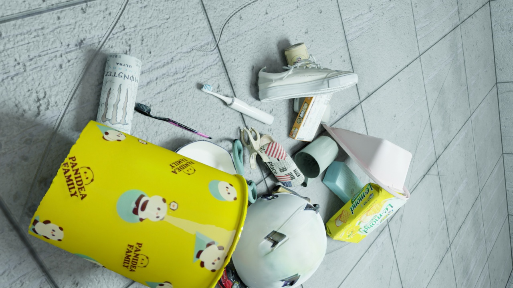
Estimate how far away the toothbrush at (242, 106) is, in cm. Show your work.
Edges: (202, 87), (273, 122)
Physical span across the view ~ 18.4 cm
Span in pixels = sqrt((273 - 202)**2 + (122 - 87)**2) = 79 px
Focal length ~ 370 px
Distance = focal length * physical span / span in pixels = 370 * 18.4 / 79 = 86.2 cm
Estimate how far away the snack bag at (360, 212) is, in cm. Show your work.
Edges: (333, 239), (386, 190)
Physical span across the view ~ 22.1 cm
Span in pixels = sqrt((386 - 333)**2 + (239 - 190)**2) = 72 px
Distance = focal length * physical span / span in pixels = 370 * 22.1 / 72 = 113.6 cm
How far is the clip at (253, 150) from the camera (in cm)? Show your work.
Edges: (241, 128), (255, 168)
Physical span across the view ~ 10.1 cm
Span in pixels = sqrt((255 - 241)**2 + (168 - 128)**2) = 42 px
Distance = focal length * physical span / span in pixels = 370 * 10.1 / 42 = 89.0 cm
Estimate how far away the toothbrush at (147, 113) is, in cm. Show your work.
Edges: (136, 102), (210, 138)
Physical span across the view ~ 16.9 cm
Span in pixels = sqrt((210 - 136)**2 + (138 - 102)**2) = 82 px
Distance = focal length * physical span / span in pixels = 370 * 16.9 / 82 = 76.3 cm
